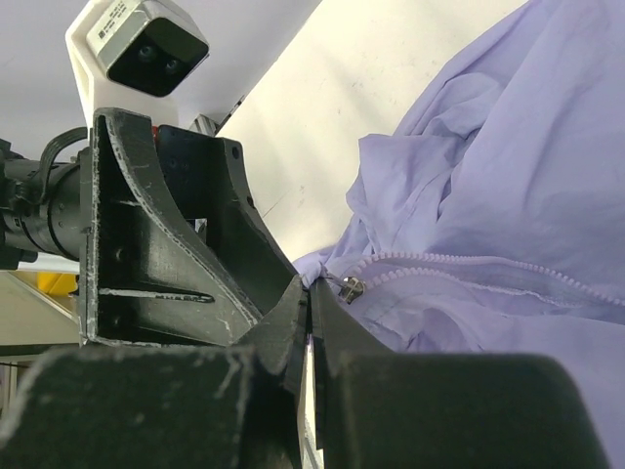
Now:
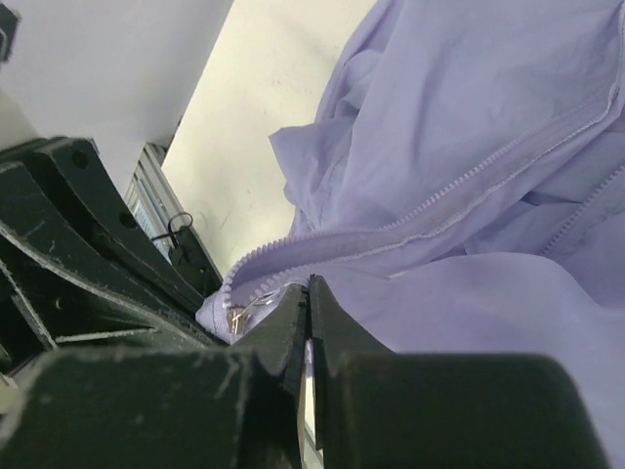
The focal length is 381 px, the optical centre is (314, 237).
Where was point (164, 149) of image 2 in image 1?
[216, 125]
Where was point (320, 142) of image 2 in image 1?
[412, 157]
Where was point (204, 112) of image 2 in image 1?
[269, 98]
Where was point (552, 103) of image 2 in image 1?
out of view
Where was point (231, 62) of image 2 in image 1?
[312, 53]
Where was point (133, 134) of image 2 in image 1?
[188, 103]
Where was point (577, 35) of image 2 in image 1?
out of view
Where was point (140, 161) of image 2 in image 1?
hidden
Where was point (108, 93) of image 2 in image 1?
hidden
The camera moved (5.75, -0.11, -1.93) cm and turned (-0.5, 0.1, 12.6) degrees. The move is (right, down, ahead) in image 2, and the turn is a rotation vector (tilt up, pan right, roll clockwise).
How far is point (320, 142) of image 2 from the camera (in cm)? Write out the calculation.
Same point in image 1: (412, 157)
Lens distortion: small
Without the rotation = (412, 157) rotated by (0.5, -0.1, -12.6) degrees = (391, 134)
Parallax in x = 391 - 320 = 71 px
Pixels from centre = 391 - 314 = 77 px
Depth = (focal length · move right - pixels from centre · move ahead) / parallax = (381 · 5.75 - 77 · (-1.93)) / 71 = (2190.75 - (-148.61)) / 71 = 2339.36 / 71 = 32.9 cm
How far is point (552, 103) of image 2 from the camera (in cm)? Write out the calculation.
Same point in image 1: out of view, so can't triangulate
Estimated depth ≈ 24.7 cm
